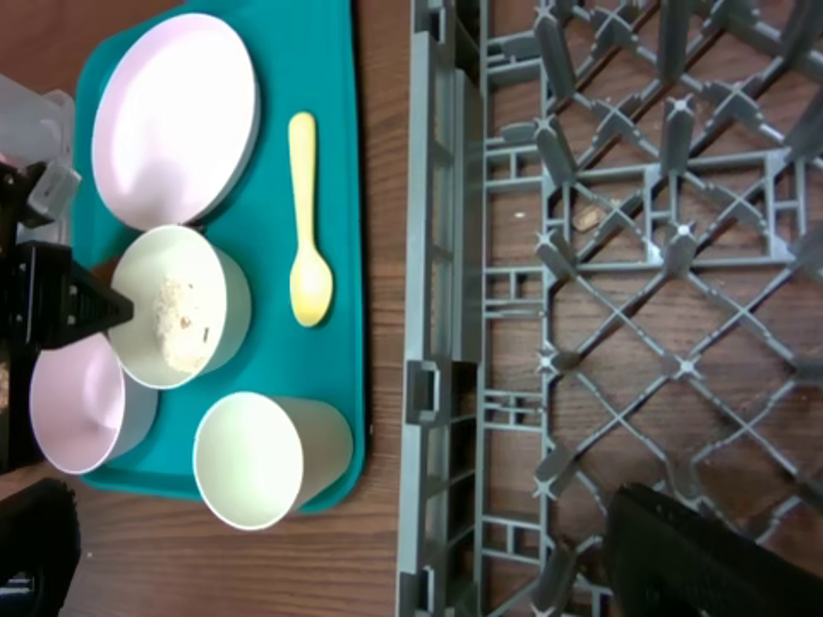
The bowl at (182, 283) is located 14.6 inches from the end effector's fingertips.
The lateral offset of the dish rack at (628, 194) from the gripper fingertips is 6.1 inches to the right.
Ignoring sideways offset, the dish rack at (628, 194) is ahead of the fingertips along the tool axis by 9.0 inches.
